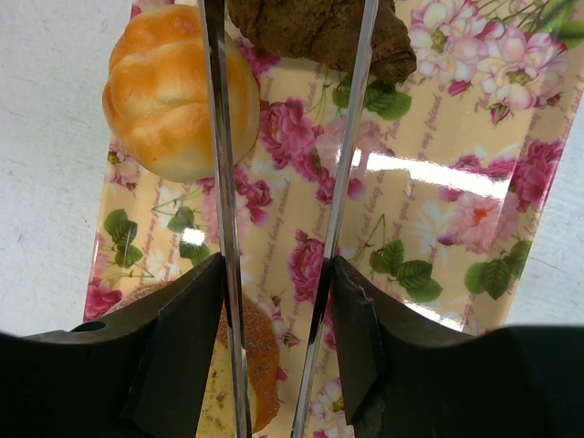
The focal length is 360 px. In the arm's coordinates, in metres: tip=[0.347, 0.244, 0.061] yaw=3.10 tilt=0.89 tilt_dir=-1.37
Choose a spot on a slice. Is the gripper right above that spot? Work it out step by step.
Slice: pixel (260, 365)
Where the gripper would land: (300, 253)
Offset right in the picture: about -0.018 m
Offset up in the picture: about -0.056 m
Picture right, in the arm's axes = (cos(yaw), sin(yaw)) = (cos(3.10), sin(3.10)) = (-0.999, 0.042)
Picture up, in the arm's axes = (-sin(yaw), cos(yaw)) = (-0.042, -0.999)
Move = offset right * picture right + offset up * picture up = -0.018 * (-0.999, 0.042) + (-0.056) * (-0.042, -0.999) = (0.020, 0.055) m
Goal = tip + move = (0.347, 0.244) + (0.020, 0.055) = (0.367, 0.299) m
Length of the move = sqrt(0.020^2 + 0.055^2) = 0.059 m
Lined up (within 0.02 m)? 0.059 >= 0.02, so no
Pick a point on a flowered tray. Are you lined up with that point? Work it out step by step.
Flowered tray: pixel (456, 182)
Where the gripper would land: (300, 253)
Offset right in the picture: about 0.074 m
Offset up in the picture: about 0.036 m
Picture right, in the arm's axes = (cos(yaw), sin(yaw)) = (cos(3.10), sin(3.10)) = (-0.999, 0.042)
Picture up, in the arm's axes = (-sin(yaw), cos(yaw)) = (-0.042, -0.999)
Move = offset right * picture right + offset up * picture up = 0.074 * (-0.999, 0.042) + 0.036 * (-0.042, -0.999) = (-0.075, -0.033) m
Goal = tip + move = (0.347, 0.244) + (-0.075, -0.033) = (0.272, 0.211) m
Length of the move = sqrt((-0.075)^2 + (-0.033)^2) = 0.082 m
Lined up (within 0.02 m)? 0.082 >= 0.02, so no
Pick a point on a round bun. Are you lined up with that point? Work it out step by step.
Round bun: pixel (169, 91)
Where the gripper would land: (300, 253)
Offset right in the picture: about -0.042 m
Offset up in the picture: about 0.069 m
Picture right, in the arm's axes = (cos(yaw), sin(yaw)) = (cos(3.10), sin(3.10)) = (-0.999, 0.042)
Picture up, in the arm's axes = (-sin(yaw), cos(yaw)) = (-0.042, -0.999)
Move = offset right * picture right + offset up * picture up = -0.042 * (-0.999, 0.042) + 0.069 * (-0.042, -0.999) = (0.039, -0.071) m
Goal = tip + move = (0.347, 0.244) + (0.039, -0.071) = (0.386, 0.173) m
Length of the move = sqrt(0.039^2 + (-0.071)^2) = 0.081 m
Lined up (within 0.02 m)? 0.081 >= 0.02, so no
